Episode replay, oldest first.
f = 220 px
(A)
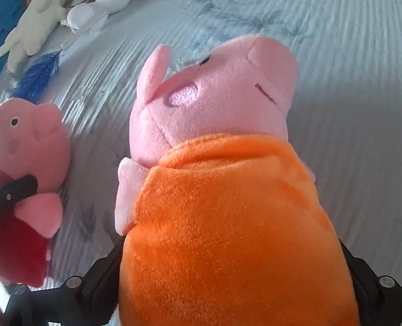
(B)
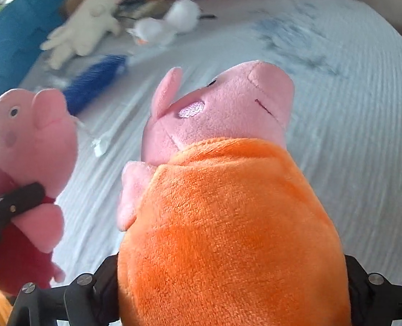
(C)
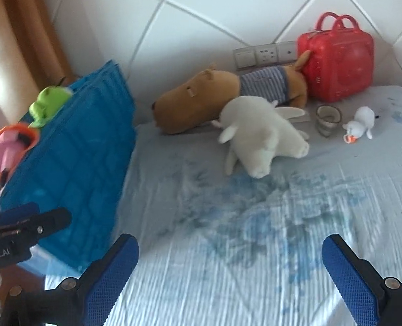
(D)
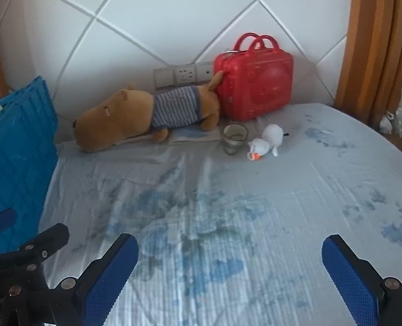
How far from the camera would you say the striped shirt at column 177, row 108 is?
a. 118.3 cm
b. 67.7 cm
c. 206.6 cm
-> b. 67.7 cm
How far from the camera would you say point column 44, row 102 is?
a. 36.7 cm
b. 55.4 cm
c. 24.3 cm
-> b. 55.4 cm
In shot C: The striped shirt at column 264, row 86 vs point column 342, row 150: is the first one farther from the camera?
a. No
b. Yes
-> b. Yes
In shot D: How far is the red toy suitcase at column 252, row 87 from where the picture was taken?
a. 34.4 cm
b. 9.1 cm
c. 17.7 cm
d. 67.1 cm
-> d. 67.1 cm
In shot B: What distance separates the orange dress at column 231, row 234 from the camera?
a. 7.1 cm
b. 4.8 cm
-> a. 7.1 cm
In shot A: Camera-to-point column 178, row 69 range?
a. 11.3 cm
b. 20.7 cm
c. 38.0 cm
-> b. 20.7 cm
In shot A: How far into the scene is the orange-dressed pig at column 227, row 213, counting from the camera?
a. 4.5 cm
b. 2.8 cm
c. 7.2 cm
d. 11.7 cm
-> c. 7.2 cm
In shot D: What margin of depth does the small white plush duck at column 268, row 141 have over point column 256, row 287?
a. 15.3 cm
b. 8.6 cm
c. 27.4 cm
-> c. 27.4 cm
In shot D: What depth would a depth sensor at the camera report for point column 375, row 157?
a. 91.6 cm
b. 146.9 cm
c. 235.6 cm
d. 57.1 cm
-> d. 57.1 cm
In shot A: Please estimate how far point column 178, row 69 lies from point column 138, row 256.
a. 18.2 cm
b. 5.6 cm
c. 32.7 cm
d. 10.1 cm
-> a. 18.2 cm
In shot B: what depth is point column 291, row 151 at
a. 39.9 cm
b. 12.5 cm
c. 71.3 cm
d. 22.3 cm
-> d. 22.3 cm
